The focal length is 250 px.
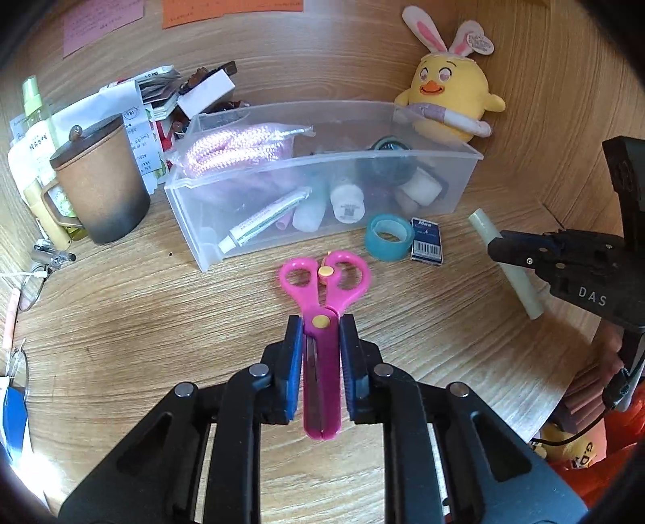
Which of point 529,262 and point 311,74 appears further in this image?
point 311,74

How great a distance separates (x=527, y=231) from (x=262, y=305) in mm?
314

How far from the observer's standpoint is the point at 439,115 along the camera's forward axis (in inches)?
11.41

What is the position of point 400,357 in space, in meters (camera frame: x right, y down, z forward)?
(0.048, 0.059, 0.139)

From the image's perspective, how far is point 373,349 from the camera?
0.092 meters

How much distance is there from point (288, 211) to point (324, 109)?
0.172 meters

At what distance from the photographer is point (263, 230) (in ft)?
0.574

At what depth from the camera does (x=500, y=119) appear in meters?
0.305

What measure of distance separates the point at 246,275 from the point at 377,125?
26.2 cm

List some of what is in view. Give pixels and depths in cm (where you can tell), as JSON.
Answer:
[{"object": "small white tube", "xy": [266, 221], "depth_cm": 16.9}, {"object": "brown lidded cup", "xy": [101, 185]}, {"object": "wooden desk", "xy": [120, 321], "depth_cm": 13.8}, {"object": "clear bin", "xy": [403, 160]}, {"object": "pink scissors", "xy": [323, 321], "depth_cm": 12.0}]

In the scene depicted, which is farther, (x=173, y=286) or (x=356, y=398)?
(x=173, y=286)

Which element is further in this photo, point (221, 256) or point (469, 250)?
point (469, 250)

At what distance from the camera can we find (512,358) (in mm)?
133

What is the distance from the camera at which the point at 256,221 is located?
0.165m

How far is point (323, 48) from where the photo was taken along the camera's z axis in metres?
0.289

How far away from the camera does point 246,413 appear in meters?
0.056

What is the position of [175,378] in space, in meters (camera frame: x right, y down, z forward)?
(-0.090, 0.073, 0.120)
